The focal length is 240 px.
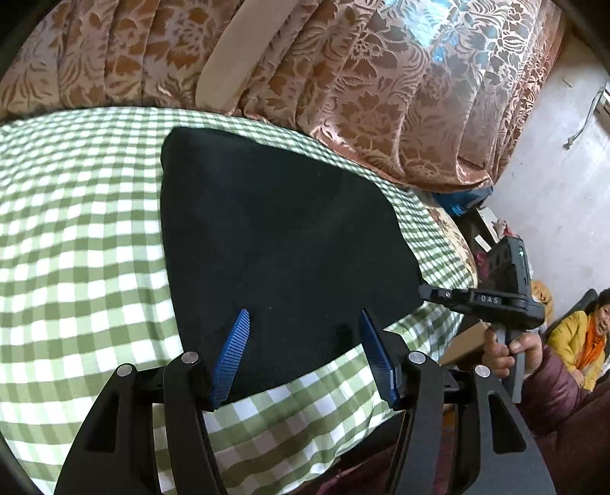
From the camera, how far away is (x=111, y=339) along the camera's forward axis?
109mm

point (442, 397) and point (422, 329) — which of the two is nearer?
point (442, 397)

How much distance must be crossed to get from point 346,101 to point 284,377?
595mm

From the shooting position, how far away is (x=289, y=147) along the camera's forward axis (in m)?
0.45

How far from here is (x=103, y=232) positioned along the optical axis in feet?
0.49

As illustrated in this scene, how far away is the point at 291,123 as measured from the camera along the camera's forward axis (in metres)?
0.54

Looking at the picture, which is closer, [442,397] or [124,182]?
[442,397]

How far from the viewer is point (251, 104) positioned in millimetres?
446

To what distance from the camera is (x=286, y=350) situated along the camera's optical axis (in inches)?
6.31

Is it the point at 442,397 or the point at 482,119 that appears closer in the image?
the point at 442,397

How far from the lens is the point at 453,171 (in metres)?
0.58

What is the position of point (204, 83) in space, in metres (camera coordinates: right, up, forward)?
(-0.197, 0.336, 0.338)

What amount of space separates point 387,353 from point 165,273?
0.565ft

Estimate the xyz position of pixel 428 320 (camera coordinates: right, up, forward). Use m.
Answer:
(0.186, -0.099, 0.310)

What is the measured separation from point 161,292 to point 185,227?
54 mm

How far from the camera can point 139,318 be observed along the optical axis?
0.429 ft

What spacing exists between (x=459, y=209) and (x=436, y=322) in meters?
0.77

